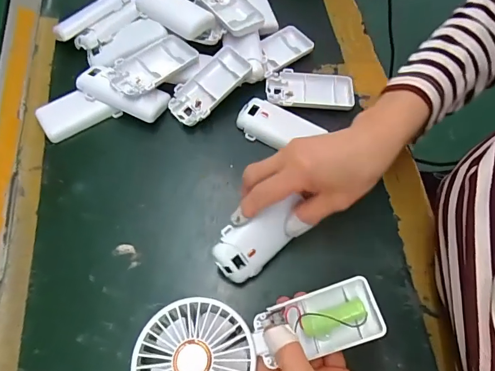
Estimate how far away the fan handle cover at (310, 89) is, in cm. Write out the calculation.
Edges: (265, 86), (354, 92)
Physical span: about 9.7 cm
Span in the image = sqrt((354 - 265)^2 + (92 - 86)^2) = 89 px
Focal length: about 390 px
Depth = focal length * physical span / span in the image = 390 * 9.7 / 89 = 42.5 cm
